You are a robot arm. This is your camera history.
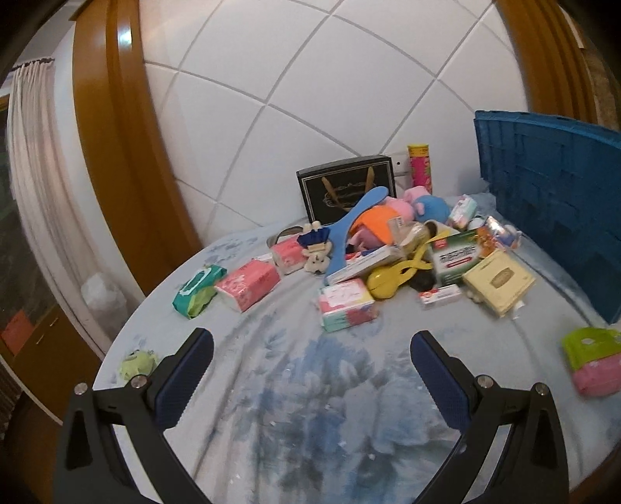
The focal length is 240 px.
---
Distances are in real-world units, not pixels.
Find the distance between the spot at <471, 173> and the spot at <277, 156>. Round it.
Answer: 0.73 m
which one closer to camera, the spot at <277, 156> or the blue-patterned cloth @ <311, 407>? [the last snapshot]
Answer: the blue-patterned cloth @ <311, 407>
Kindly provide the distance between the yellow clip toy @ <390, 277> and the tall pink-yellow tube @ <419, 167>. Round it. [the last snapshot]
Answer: 0.44 m
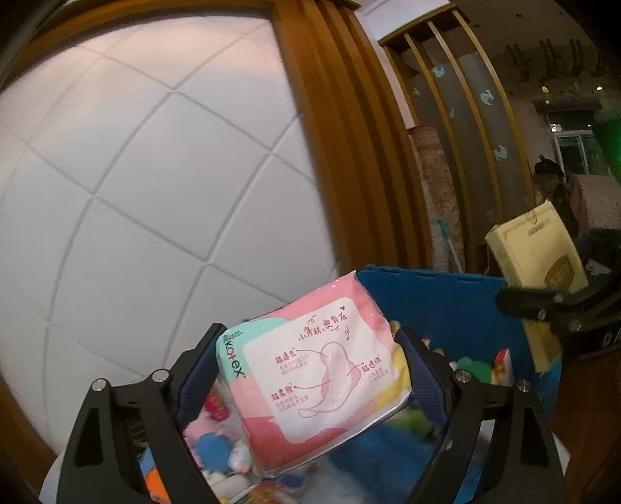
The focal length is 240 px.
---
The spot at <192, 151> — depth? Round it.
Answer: 0.61 m
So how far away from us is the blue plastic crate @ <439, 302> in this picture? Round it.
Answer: 0.51 m
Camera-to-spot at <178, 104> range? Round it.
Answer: 0.56 m
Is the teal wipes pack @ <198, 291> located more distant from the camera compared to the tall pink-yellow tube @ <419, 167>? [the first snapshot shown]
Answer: no
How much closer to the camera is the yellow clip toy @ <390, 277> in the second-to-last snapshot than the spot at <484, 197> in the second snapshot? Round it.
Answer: 0.69 m
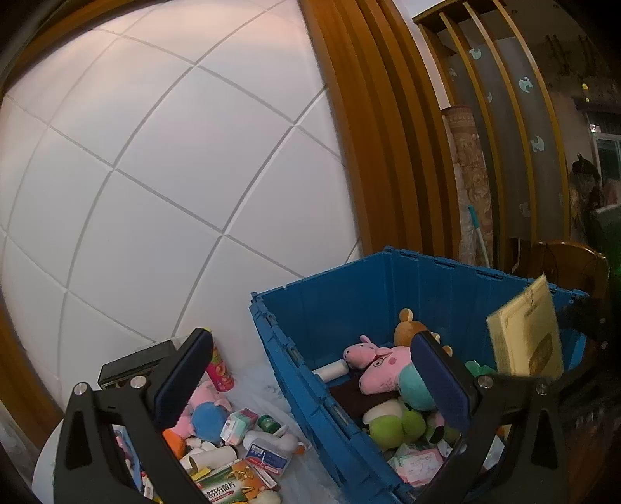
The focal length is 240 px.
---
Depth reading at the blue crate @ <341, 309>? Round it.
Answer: 0.64 m
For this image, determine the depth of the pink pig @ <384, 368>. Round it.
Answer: 0.40 m
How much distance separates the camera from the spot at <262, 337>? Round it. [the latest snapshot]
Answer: 0.39 m
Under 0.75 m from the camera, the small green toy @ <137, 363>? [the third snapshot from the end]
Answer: yes
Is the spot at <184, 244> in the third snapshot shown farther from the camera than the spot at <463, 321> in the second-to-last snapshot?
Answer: yes
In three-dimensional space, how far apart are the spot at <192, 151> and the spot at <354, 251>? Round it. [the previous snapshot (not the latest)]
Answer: 0.63 m
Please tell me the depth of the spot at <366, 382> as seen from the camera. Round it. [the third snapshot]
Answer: 0.41 m
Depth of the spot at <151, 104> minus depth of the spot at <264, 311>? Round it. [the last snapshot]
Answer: 0.07 m
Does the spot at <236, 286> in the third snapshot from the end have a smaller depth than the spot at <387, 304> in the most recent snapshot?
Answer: yes
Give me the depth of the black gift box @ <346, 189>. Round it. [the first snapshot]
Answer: 0.66 m
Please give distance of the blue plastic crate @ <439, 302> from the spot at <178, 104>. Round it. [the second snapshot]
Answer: 0.95 m
